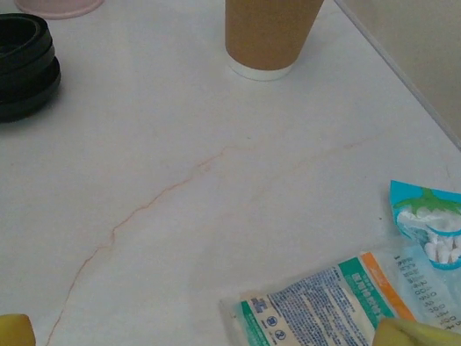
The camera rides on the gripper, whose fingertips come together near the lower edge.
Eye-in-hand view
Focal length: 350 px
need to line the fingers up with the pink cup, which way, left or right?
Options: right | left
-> left
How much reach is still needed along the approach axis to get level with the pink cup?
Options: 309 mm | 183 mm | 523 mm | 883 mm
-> 309 mm
